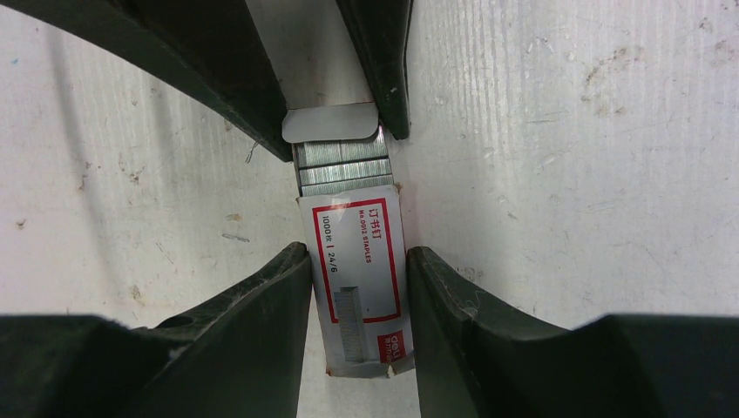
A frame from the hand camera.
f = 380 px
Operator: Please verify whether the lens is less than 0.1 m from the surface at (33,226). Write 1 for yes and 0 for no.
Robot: 0
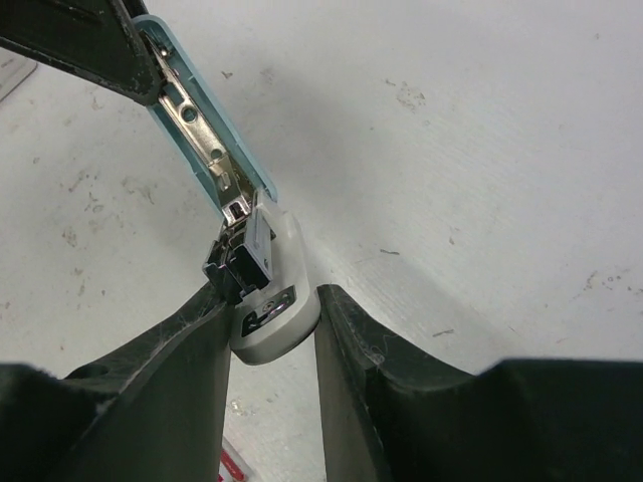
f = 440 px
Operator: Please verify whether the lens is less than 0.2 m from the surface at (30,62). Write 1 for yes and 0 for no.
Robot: 0
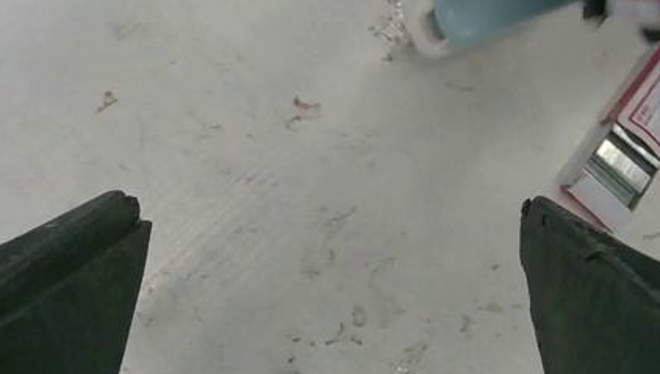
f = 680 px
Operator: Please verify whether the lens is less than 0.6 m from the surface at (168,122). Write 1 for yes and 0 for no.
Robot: 1
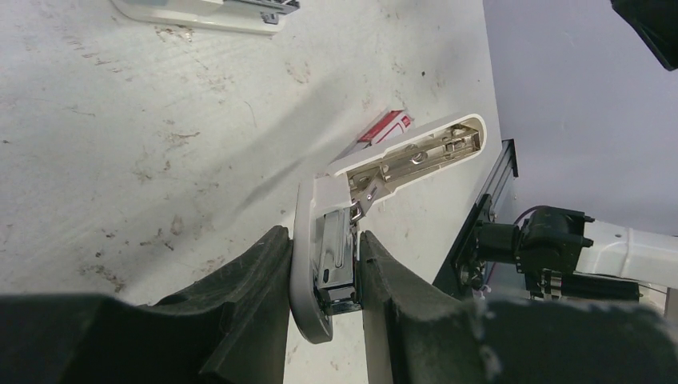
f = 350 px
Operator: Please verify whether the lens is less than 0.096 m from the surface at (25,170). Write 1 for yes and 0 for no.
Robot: 0
